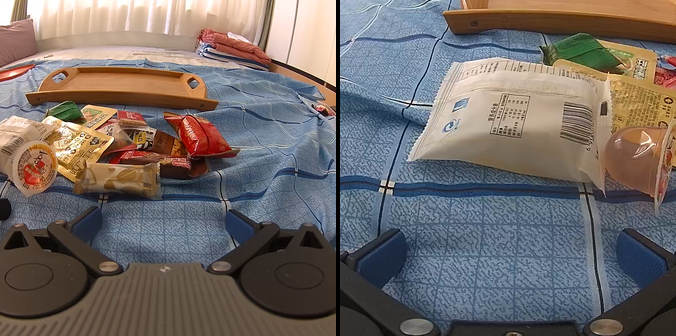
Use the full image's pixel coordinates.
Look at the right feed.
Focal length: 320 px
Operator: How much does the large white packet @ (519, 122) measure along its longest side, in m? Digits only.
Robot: 0.109
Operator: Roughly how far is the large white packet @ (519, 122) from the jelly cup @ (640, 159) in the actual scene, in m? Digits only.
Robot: 0.065
